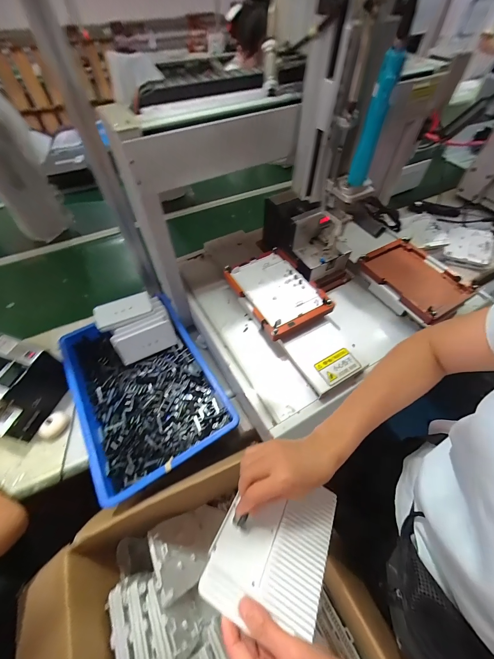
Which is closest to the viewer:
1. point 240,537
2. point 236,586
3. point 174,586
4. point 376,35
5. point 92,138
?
point 236,586

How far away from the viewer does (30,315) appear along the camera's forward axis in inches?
34.04

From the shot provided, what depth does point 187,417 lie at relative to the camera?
0.621m

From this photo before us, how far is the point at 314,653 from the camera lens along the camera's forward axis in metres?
0.246

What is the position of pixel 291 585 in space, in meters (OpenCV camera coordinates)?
(0.052, 0.297, 0.308)

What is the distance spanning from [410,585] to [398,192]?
128.5 centimetres

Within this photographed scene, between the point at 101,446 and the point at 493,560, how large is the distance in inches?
23.77

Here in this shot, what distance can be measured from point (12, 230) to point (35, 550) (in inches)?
57.20

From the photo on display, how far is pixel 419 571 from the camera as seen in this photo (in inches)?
13.09

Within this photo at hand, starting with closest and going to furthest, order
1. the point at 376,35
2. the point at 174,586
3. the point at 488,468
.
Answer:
the point at 488,468
the point at 376,35
the point at 174,586

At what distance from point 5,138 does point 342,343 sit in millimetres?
1146

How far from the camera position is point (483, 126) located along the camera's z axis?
3.961 ft

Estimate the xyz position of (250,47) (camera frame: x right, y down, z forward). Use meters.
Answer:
(0.016, -1.263, 1.191)

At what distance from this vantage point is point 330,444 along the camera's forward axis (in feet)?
1.202

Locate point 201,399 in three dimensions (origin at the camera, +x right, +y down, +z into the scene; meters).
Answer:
(-0.110, 0.170, 0.645)

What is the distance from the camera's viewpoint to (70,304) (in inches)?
34.81

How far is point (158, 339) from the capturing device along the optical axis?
0.694 m

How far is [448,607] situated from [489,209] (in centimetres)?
120.9

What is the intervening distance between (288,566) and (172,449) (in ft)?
1.110

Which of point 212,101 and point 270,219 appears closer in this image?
point 212,101

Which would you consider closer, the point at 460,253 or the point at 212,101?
the point at 212,101

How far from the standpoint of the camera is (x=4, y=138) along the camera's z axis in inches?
31.82
